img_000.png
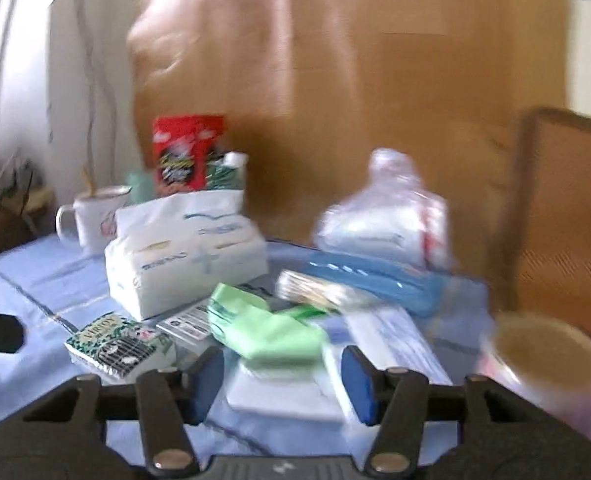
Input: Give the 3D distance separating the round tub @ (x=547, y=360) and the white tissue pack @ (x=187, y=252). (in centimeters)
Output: ~31 centimetres
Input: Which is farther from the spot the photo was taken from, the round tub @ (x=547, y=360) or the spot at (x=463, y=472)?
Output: the round tub @ (x=547, y=360)
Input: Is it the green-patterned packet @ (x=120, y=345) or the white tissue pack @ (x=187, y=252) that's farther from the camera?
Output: the white tissue pack
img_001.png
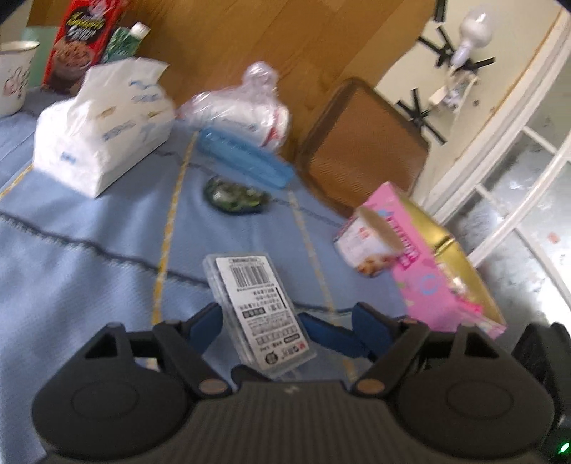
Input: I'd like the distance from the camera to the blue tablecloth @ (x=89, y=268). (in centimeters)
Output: ~14 centimetres
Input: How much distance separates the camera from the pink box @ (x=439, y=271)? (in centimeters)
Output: ~32 centimetres
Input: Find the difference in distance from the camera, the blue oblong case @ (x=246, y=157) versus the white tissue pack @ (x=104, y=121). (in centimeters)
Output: ~20 centimetres
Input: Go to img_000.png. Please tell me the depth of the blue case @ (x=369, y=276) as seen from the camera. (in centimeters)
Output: ~36 centimetres
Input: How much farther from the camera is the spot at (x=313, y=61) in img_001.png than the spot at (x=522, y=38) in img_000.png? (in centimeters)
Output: 7 centimetres
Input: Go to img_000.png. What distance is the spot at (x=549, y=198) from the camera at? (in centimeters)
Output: ~37 centimetres
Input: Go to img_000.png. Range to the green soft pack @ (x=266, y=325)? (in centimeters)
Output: ~23 centimetres
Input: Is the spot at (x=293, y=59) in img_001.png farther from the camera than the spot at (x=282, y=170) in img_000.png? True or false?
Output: false
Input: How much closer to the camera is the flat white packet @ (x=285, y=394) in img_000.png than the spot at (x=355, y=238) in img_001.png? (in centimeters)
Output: 11 centimetres
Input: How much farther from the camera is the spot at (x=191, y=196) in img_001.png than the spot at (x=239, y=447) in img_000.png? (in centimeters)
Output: 7 centimetres
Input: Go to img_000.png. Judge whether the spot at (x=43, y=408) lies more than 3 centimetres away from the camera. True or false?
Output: true
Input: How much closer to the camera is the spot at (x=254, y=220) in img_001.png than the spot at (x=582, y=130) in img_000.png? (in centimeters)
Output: 6 centimetres
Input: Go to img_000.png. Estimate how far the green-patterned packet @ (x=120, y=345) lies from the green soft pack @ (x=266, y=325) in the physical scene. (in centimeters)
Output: ~11 centimetres
